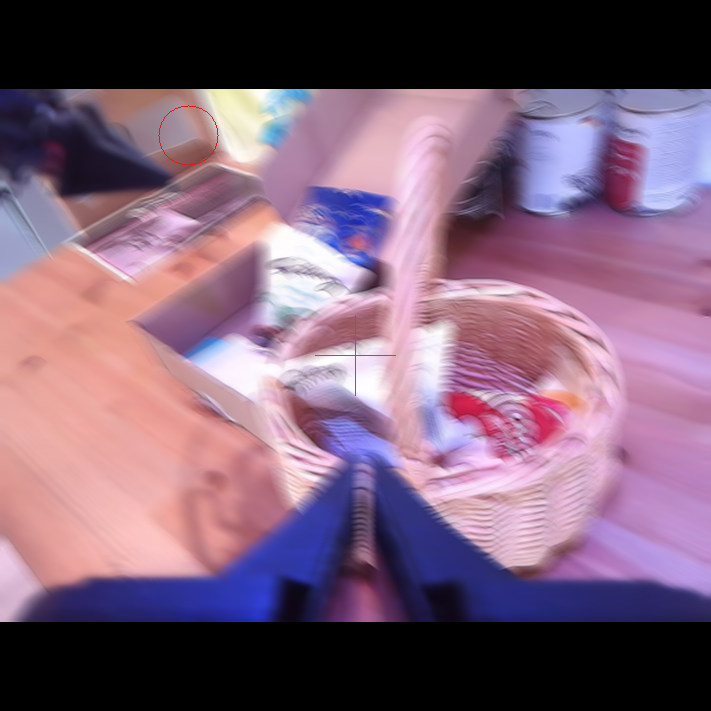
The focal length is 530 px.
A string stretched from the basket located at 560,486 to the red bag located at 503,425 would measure 3.0 inches.
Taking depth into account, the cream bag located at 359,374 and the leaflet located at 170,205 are 26.7 inches apart.
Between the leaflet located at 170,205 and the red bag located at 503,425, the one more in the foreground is the red bag.
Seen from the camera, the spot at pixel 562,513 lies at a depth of 11.4 inches.
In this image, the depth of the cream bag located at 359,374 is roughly 12.4 inches.
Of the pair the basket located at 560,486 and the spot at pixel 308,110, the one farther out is the spot at pixel 308,110.
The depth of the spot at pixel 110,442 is 19.4 inches.
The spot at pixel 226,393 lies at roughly 17.0 inches from the camera.
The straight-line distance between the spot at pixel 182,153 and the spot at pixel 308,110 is 19.8 inches.
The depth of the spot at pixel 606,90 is 22.3 inches.
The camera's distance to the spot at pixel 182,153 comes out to 38.6 inches.
